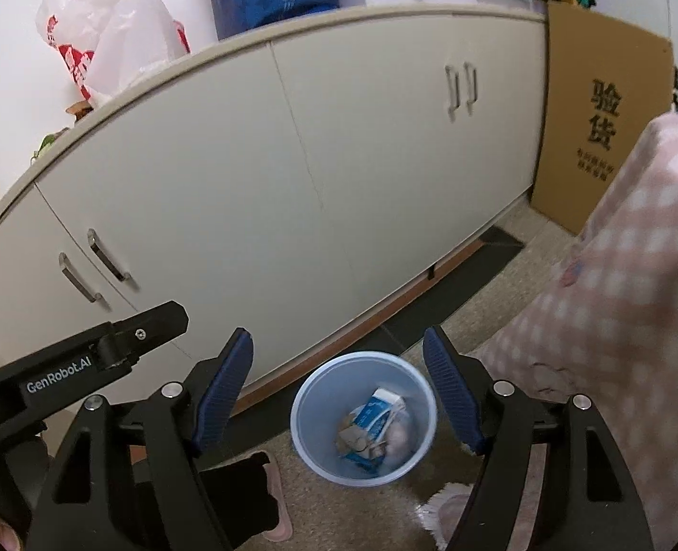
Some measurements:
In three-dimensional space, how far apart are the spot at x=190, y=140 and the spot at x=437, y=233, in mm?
approximately 648 mm
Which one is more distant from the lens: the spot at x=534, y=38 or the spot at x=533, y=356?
the spot at x=534, y=38
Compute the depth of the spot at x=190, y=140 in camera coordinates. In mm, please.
approximately 322 mm
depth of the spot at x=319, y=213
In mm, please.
approximately 517 mm
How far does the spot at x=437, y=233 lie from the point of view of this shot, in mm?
approximately 767 mm
